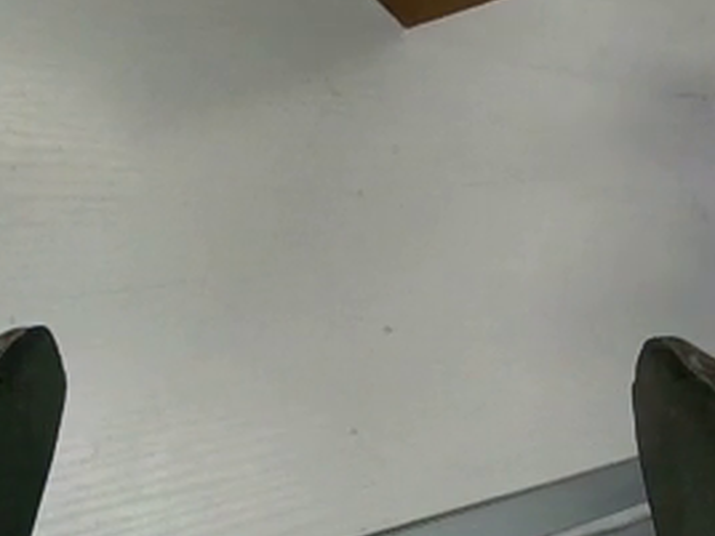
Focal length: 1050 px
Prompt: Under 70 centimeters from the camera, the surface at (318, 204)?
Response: Yep.

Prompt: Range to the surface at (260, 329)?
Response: 34.6 centimeters.

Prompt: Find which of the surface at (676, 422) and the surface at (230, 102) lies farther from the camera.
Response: The surface at (230, 102).

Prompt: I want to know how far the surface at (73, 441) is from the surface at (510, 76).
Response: 22.0 centimeters.

